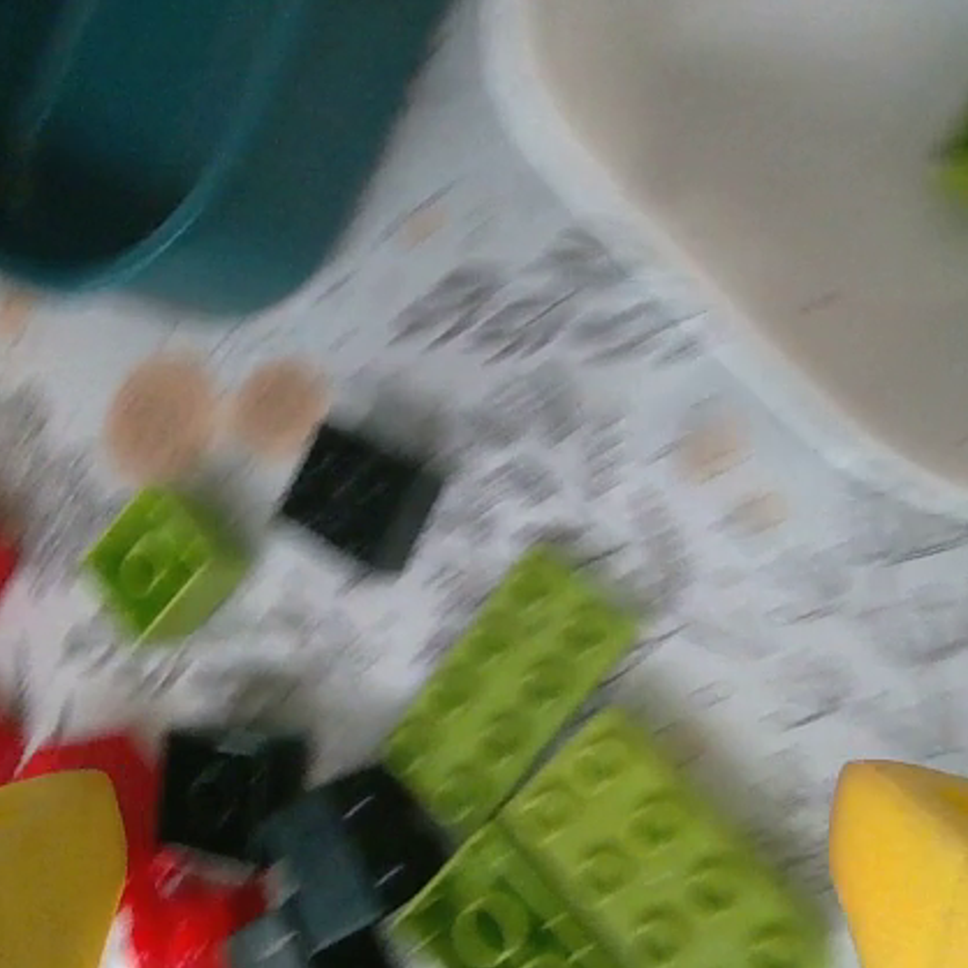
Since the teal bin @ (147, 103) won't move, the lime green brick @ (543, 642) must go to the left in the image to meet it.
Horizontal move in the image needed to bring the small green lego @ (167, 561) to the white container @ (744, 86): right.
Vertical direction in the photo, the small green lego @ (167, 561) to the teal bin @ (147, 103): up.
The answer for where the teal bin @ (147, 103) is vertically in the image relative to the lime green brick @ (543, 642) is up.
